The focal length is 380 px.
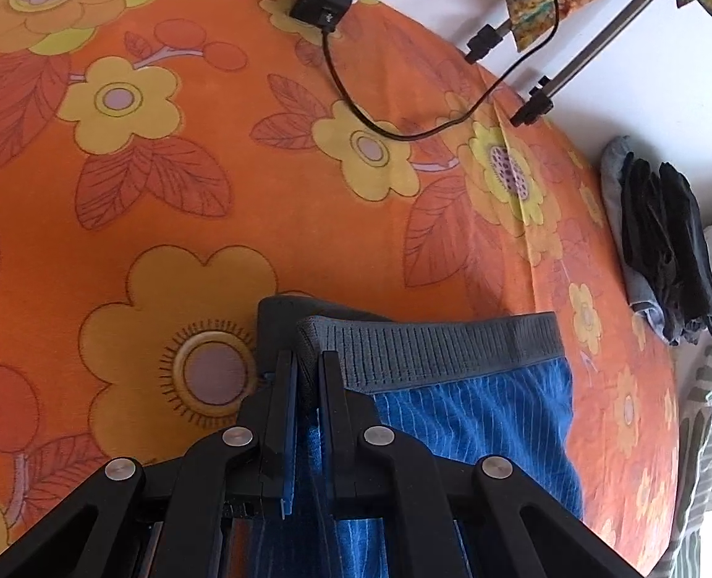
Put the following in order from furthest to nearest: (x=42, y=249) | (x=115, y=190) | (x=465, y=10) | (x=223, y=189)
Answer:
1. (x=465, y=10)
2. (x=223, y=189)
3. (x=115, y=190)
4. (x=42, y=249)

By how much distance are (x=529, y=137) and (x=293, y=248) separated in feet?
1.09

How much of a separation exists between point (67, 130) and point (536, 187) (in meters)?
0.37

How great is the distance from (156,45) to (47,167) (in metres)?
0.10

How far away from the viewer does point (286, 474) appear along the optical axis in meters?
0.08

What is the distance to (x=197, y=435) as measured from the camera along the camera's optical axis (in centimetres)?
12.3

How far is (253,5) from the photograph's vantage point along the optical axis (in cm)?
21.7

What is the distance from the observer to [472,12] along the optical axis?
1.037ft

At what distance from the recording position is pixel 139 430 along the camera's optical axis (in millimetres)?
112

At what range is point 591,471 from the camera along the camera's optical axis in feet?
0.82

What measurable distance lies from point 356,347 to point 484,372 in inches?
2.85

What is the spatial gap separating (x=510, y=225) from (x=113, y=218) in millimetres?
261

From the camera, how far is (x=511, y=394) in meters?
0.18

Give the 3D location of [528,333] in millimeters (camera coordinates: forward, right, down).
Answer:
(205, 101, 27)

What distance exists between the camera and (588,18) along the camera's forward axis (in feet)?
0.93

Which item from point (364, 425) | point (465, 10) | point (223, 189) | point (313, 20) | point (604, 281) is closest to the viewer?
point (364, 425)

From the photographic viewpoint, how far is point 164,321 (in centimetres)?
12.9

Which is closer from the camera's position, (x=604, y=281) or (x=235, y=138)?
(x=235, y=138)

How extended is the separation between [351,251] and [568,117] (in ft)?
1.47

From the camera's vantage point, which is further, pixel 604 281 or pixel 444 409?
pixel 604 281

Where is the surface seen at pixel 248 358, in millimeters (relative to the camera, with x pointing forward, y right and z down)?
(142, -41, 27)

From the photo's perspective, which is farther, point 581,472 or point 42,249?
point 581,472

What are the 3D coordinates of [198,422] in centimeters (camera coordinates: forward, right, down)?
(12.5, -5.6, 5.0)
